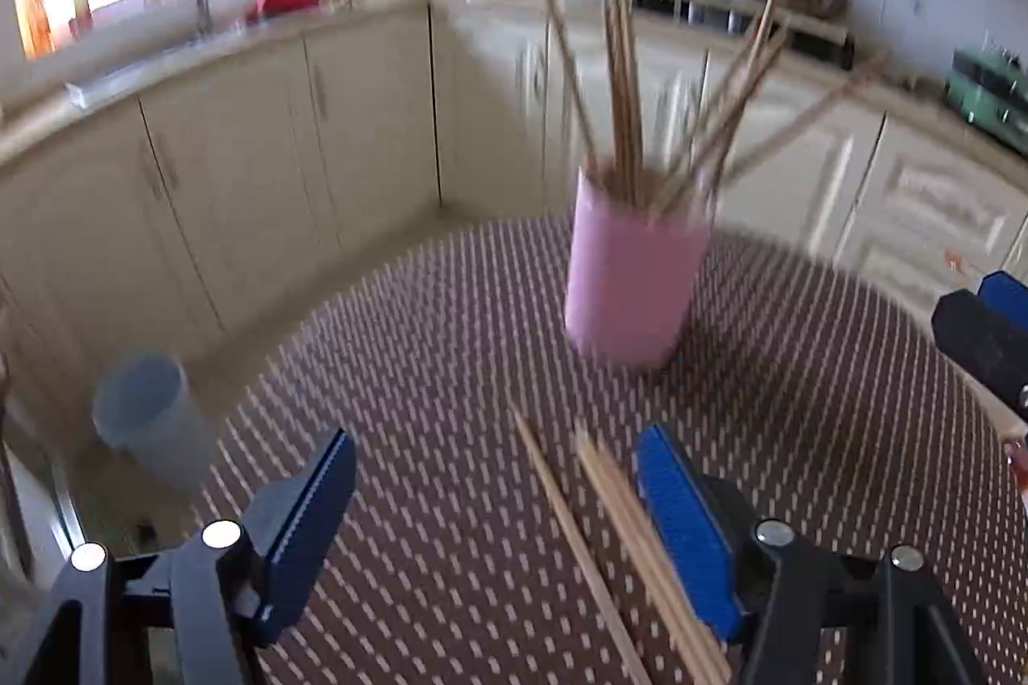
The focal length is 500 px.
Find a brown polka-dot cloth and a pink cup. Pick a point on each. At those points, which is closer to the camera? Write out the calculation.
Brown polka-dot cloth: at (448, 671), depth ≈ 19.3 cm
Pink cup: at (632, 273), depth ≈ 27.6 cm
Comparison: 19.3 < 27.6
Answer: brown polka-dot cloth
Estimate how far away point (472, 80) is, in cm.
134.0
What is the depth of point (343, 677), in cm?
18.5
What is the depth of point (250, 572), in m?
0.067
